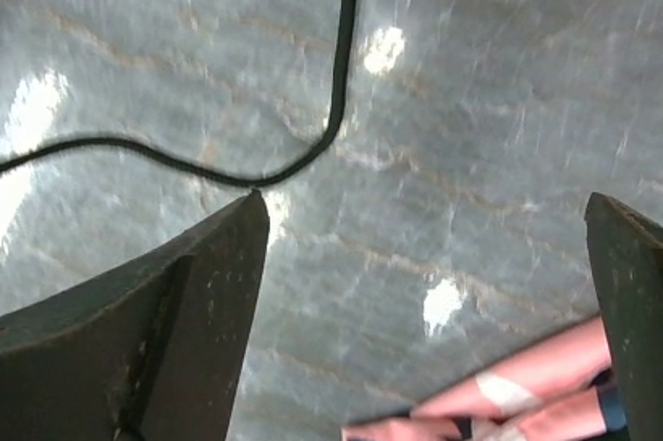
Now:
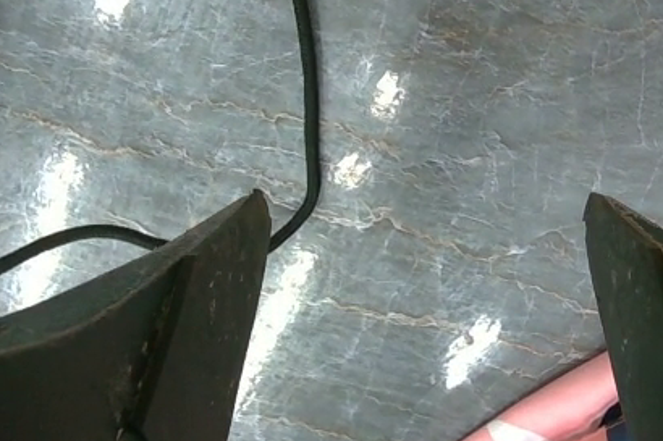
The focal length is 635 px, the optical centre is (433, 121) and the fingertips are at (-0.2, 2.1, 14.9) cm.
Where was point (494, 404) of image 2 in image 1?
[484, 357]
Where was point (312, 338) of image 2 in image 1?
[313, 274]
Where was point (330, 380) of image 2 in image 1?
[325, 318]
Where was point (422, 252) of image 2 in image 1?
[436, 198]
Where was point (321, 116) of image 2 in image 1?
[353, 46]
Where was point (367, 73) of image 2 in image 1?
[407, 6]
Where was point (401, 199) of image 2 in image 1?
[423, 142]
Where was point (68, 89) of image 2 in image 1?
out of view
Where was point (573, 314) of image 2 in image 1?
[577, 275]
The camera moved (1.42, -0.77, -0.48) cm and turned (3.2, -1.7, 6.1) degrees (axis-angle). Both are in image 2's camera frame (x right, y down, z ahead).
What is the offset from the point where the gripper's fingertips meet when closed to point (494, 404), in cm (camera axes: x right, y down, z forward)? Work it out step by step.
In image 1: (484, 357)
Lens distortion: small
Corrected for the turn = (484, 357) rotated by (-3.2, 1.7, -6.1) degrees = (532, 391)
Parallax in x = 532 - 494 = 38 px
Pixels from centre = 532 - 433 = 99 px
Depth = (focal length · move right - pixels from centre · move ahead) / parallax = (635 · 1.42 - 99 · (-0.48)) / 38 = (901.7 - (-47.52)) / 38 = 949.22 / 38 = 25.0 cm
Right of the camera ≈ 2.4 cm
Down from the camera ≈ 11.3 cm
From the fingertips = (right, down, depth) - fingertips = (2.4, 11.3, 25.0) - (-0.2, 2.1, 14.9) = (2.6, 9.2, 10.1) cm
Is that point where the fingertips would close? no
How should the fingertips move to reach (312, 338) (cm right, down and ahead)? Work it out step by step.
In image 1: (313, 274)
Lens distortion: small
Corrected for the turn = (313, 274) rotated by (-3.2, 1.7, -6.1) degrees = (350, 322)
Parallax in x = 350 - 312 = 38 px
Pixels from centre = 350 - 433 = -83 px
Depth = (focal length · move right - pixels from centre · move ahead) / parallax = (635 · 1.42 - (-83) · (-0.48)) / 38 = (901.7 - 39.84) / 38 = 861.86 / 38 = 22.7 cm
Right of the camera = (x - centre x) · depth / focal length = (312 - 433) · 22.7 / 635 = -4.3 cm
Down from the camera = (y - centre y) · depth / focal length = (338 - 121) · 22.7 / 635 = 7.8 cm
From the fingertips = (right, down, depth) - fingertips = (-4.3, 7.8, 22.7) - (-0.2, 2.1, 14.9) = (-4.1, 5.7, 7.8) cm
Is that point where the fingertips would close? no
